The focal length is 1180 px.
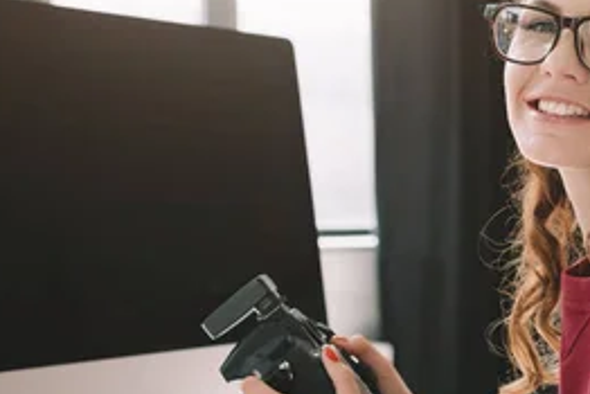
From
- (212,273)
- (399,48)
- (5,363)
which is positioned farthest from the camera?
(399,48)

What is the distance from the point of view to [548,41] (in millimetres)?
1119

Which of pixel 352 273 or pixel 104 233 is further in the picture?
pixel 352 273

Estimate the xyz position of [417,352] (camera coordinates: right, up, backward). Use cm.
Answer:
(27, -35, -263)

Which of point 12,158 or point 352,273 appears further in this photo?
point 352,273

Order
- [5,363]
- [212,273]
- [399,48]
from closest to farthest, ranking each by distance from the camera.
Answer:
[5,363] → [212,273] → [399,48]

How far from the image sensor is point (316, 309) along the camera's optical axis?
4.52 ft

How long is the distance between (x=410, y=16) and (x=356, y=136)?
467mm

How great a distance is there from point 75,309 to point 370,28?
1655 mm

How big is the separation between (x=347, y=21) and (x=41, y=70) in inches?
76.7

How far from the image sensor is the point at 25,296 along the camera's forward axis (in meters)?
1.07

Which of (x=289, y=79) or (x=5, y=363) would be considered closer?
(x=5, y=363)

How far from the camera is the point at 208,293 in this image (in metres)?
1.24

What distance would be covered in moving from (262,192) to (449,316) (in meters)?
1.38

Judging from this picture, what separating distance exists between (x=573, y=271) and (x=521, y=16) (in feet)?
0.87

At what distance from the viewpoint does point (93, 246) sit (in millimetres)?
1137

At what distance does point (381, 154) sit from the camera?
104 inches

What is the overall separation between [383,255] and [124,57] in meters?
1.53

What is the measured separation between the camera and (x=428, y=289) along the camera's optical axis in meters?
2.64

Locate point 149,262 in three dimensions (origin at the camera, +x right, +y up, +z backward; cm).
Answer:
(-14, -6, -118)

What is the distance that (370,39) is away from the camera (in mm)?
2663

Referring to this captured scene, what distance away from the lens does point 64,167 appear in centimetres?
112

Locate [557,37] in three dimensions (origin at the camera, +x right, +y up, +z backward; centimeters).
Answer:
(25, 15, -109)
